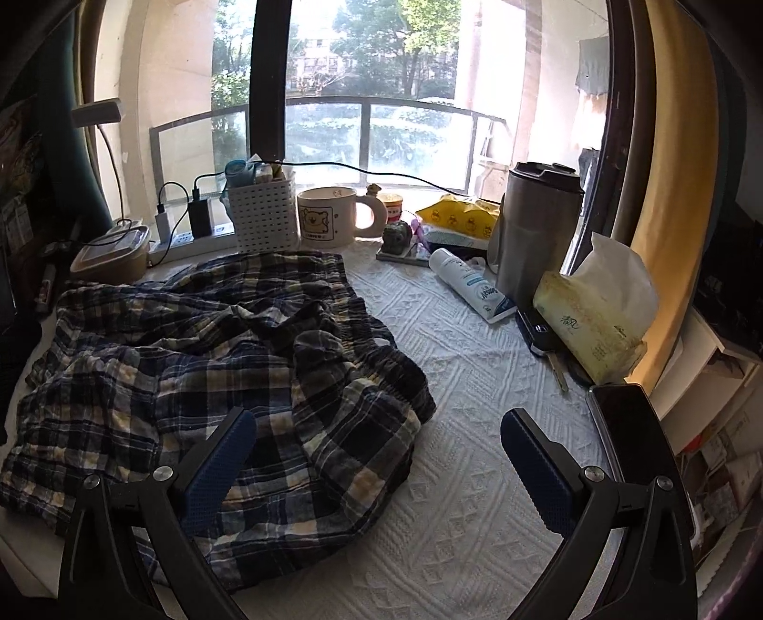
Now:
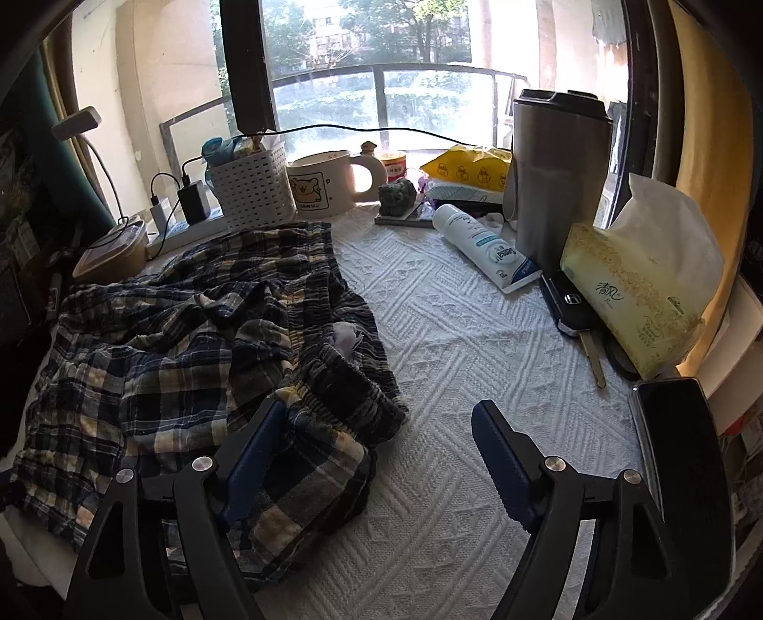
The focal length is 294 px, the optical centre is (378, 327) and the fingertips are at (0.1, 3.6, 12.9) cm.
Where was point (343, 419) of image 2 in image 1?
[410, 399]
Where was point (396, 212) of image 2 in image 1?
[396, 250]
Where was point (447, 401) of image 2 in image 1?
[454, 400]
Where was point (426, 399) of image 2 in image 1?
[439, 399]
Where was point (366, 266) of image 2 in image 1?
[375, 296]
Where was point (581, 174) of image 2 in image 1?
[555, 234]
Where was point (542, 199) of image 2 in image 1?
[522, 251]
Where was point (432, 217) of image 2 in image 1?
[428, 258]
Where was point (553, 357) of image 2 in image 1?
[528, 370]
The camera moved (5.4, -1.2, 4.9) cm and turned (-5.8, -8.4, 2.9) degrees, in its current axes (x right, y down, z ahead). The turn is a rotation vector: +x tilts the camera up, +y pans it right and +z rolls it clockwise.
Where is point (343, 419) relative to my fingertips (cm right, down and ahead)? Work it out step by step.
In image 1: (410, 399)
Lens distortion: small
Corrected for the turn = (410, 399) rotated by (5.8, 8.4, -2.9) degrees = (457, 367)
Shift in x = 457 − 343 = 114 px
Pixels from centre = 457 − 378 = 79 px
Depth = (focal length × move right − pixels from centre × move ahead) ÷ shift = (294 × 5.4 − 79 × 4.9) ÷ 114 = (1587.6 − 387.1) ÷ 114 = 1200.5 ÷ 114 = 10.5 cm
Right of the camera = (x − centre x) × depth ÷ focal length = (343 − 378) × 10.5 ÷ 294 = -1.2 cm
Down from the camera = (y − centre y) × depth ÷ focal length = (419 − 327) × 10.5 ÷ 294 = 3.3 cm
From the fingertips = (right, down, depth) − fingertips = (-1.2, 3.3, 10.5) − (0.1, 3.6, 12.9) = (-1.3, -0.3, -2.4) cm
Between the fingers? yes
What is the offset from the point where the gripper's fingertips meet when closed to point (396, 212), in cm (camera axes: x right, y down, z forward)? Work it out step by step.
In image 1: (396, 250)
Lens distortion: small
Corrected for the turn = (396, 250) rotated by (5.8, 8.4, -2.9) degrees = (436, 213)
Shift in x = 436 − 396 = 40 px
Pixels from centre = 436 − 378 = 58 px
Depth = (focal length × move right − pixels from centre × move ahead) ÷ shift = (294 × 5.4 − 58 × 4.9) ÷ 40 = (1587.6 − 284.2) ÷ 40 = 1303.4 ÷ 40 = 32.6 cm
Right of the camera ≈ 2.1 cm
Down from the camera ≈ -13.4 cm
From the fingertips = (right, down, depth) − fingertips = (2.1, -13.4, 32.6) − (0.1, 3.6, 12.9) = (2.0, -17.0, 19.7) cm
Between the fingers? no
